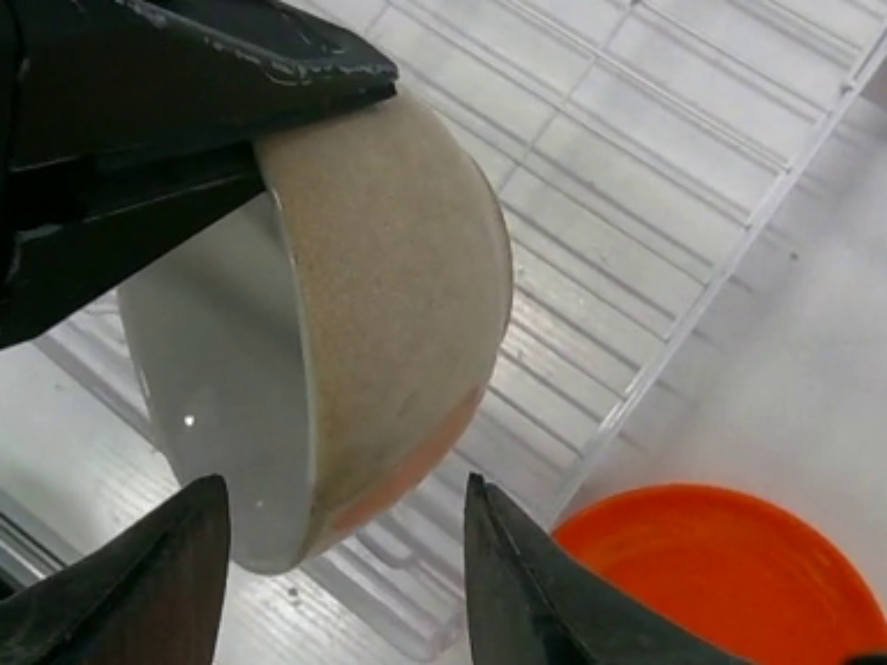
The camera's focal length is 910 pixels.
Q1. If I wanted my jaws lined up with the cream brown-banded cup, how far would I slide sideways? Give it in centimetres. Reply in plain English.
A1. My estimate is 0.4 cm to the left.

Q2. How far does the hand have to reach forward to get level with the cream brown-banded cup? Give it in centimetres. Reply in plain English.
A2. About 1.7 cm.

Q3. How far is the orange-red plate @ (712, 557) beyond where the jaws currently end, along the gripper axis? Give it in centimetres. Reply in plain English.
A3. Around 9.8 cm forward.

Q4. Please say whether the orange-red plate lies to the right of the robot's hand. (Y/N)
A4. Y

